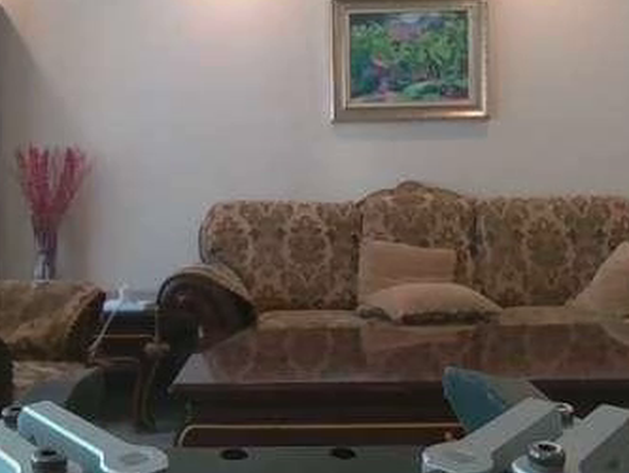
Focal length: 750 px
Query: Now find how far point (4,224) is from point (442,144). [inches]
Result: 91.3 inches
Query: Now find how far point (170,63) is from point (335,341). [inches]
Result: 83.6 inches
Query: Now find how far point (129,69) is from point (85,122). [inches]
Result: 14.2 inches
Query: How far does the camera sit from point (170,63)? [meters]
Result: 3.805 meters
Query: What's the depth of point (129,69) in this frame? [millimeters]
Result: 3795 millimeters
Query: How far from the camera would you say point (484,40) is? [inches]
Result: 152.0 inches
